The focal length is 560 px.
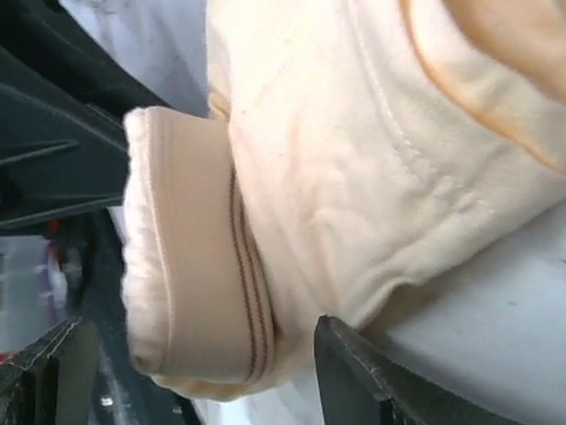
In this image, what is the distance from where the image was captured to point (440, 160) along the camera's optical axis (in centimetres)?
9.9

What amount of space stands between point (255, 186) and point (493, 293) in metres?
0.068

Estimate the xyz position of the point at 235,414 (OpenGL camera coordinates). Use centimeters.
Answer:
(-1.8, -7.6, -20.4)

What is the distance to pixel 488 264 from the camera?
115 mm

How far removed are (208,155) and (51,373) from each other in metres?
0.081

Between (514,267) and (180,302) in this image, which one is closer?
(514,267)

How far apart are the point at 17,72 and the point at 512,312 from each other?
0.154 m

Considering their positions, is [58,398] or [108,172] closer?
[58,398]

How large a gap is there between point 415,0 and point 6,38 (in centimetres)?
15.3

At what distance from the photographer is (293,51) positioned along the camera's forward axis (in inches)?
5.32

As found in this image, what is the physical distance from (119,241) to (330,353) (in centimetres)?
22.7

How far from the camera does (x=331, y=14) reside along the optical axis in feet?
0.402

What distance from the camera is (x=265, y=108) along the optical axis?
145 mm

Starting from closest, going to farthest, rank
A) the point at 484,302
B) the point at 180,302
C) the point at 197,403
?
the point at 484,302, the point at 180,302, the point at 197,403

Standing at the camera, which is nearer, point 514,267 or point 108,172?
point 514,267

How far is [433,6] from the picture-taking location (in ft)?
0.318

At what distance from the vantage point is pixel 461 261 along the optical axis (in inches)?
4.33

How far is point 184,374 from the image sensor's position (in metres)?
0.143

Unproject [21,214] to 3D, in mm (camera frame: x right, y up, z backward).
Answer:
(-95, -1, -193)

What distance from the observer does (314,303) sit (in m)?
0.141

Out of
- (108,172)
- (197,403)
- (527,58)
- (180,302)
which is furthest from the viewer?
(197,403)

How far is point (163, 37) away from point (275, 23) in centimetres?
13.3

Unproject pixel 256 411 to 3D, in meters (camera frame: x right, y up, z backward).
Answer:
(-0.009, -0.070, -0.191)
